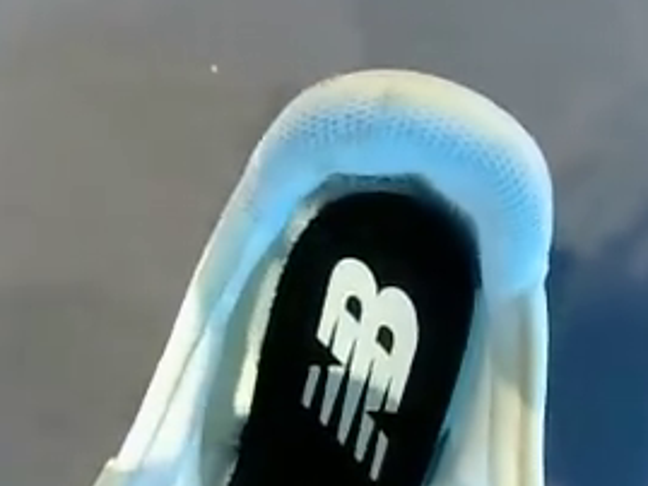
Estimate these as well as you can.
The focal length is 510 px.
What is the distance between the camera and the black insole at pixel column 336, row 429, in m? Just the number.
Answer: 0.137
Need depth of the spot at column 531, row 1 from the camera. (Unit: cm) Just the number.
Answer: 19.2
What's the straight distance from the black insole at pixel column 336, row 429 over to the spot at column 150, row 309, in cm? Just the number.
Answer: 8.4
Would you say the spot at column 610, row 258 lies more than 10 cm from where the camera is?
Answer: Yes
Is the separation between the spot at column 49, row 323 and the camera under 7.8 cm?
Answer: No
